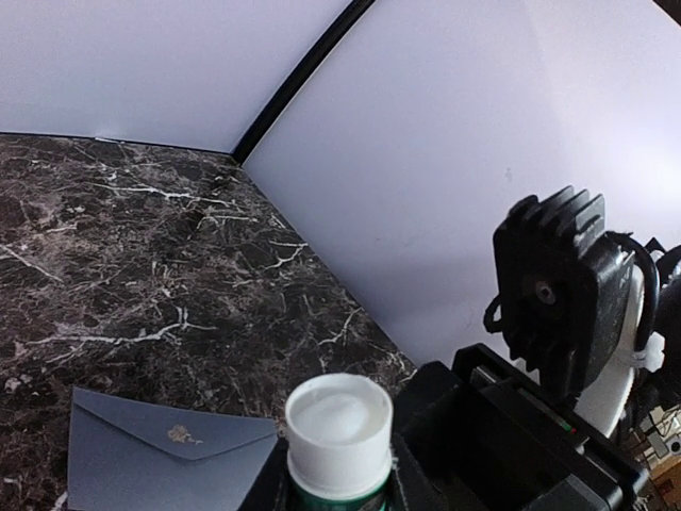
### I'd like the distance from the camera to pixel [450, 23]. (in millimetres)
About 642 mm.

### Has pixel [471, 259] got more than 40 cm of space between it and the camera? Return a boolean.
True

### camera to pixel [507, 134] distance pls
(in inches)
About 24.9 in.

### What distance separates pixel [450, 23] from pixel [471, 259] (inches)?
About 19.9 in.

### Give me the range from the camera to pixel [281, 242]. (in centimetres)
About 69.7 cm.

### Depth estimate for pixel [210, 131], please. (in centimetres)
About 76.1 cm.

